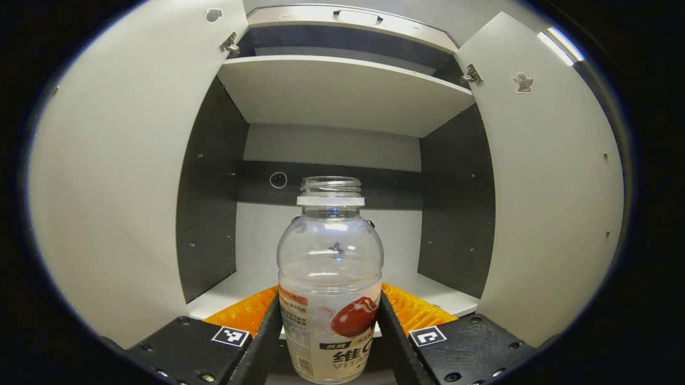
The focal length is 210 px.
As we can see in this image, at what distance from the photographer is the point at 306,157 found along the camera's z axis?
46.1 centimetres

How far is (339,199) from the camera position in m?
0.10

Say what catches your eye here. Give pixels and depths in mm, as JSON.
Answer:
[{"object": "bottle", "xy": [330, 281], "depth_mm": 89}]

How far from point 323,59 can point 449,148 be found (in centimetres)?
31.8

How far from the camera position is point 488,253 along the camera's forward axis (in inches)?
9.91

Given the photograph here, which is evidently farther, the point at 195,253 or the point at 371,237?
the point at 195,253

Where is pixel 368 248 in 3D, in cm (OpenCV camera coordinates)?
(1.4, 3.3, 10.3)

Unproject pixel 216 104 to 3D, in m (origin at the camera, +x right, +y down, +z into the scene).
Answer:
(-0.199, -0.162, 0.254)

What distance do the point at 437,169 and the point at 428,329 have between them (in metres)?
0.43

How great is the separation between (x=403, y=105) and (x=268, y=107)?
27.4 cm

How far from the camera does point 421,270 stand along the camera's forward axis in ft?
1.51

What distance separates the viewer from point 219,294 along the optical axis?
0.26 m

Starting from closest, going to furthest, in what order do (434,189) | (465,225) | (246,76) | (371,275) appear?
(371,275), (246,76), (465,225), (434,189)

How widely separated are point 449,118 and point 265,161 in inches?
16.88

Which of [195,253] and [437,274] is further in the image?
[437,274]

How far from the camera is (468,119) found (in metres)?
0.31

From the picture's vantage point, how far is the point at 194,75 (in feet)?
0.49

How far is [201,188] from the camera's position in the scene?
0.25m
